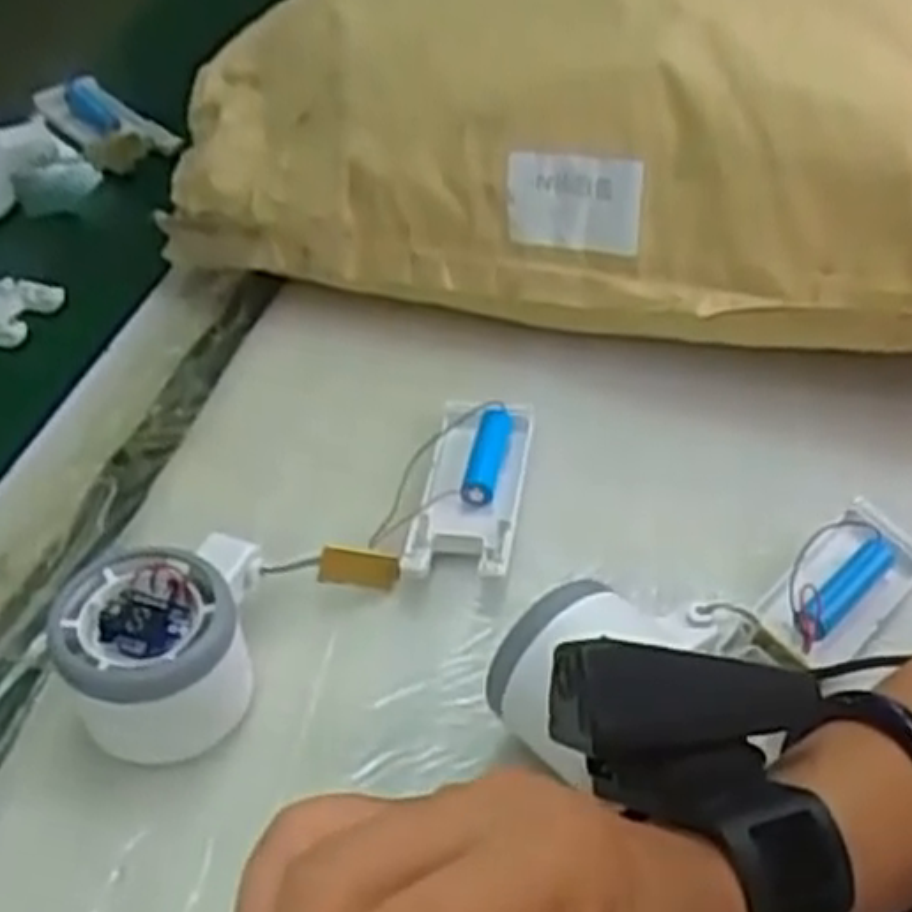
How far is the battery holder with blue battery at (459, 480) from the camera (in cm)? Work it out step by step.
Edge pixels: (453, 403), (423, 576)
True size ~ 7.2 cm
Apparent size = sqrt((453 - 423)**2 + (576 - 403)**2) = 176 px
Focal length ~ 1260 px
Distance from the camera = focal length * true size / apparent size = 1260 * 7.2 / 176 = 51.5 cm
